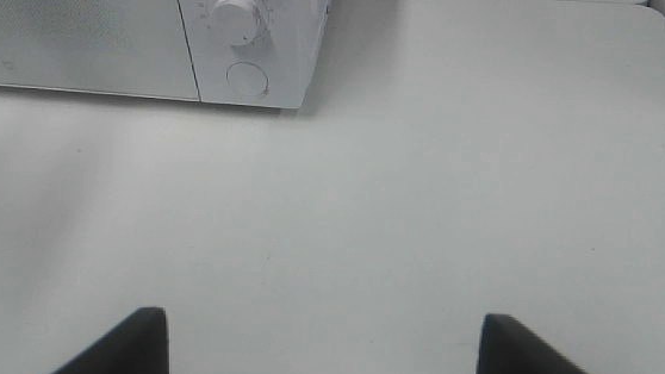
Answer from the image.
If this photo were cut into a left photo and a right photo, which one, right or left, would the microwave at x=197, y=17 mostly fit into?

left

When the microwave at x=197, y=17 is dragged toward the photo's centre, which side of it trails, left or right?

left

